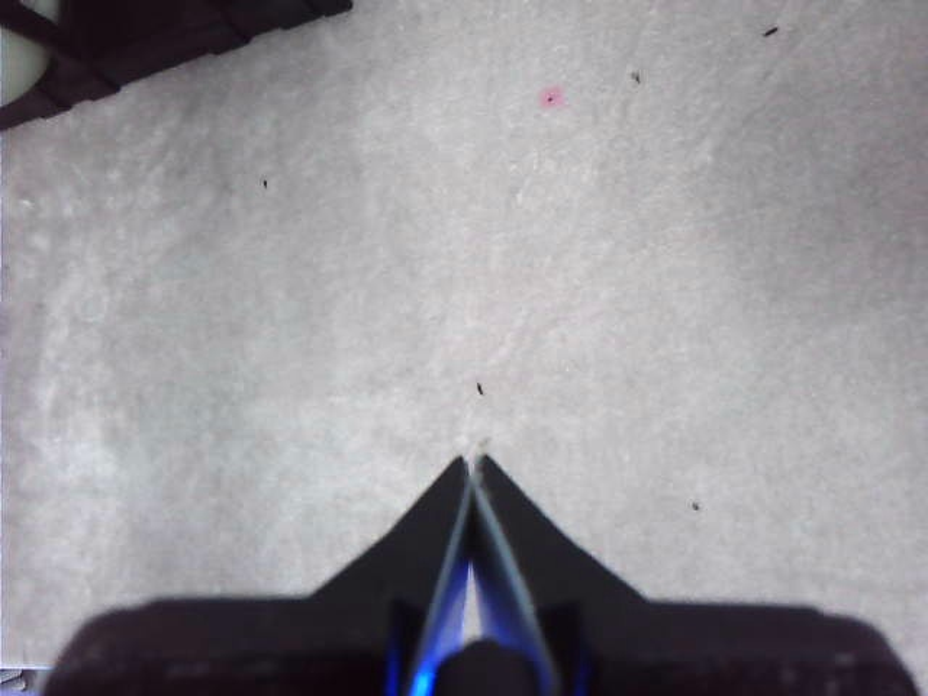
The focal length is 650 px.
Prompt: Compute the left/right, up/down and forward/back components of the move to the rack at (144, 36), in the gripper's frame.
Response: left by 18.0 centimeters; up by 10.0 centimeters; forward by 28.1 centimeters

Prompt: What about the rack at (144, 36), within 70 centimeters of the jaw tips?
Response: yes

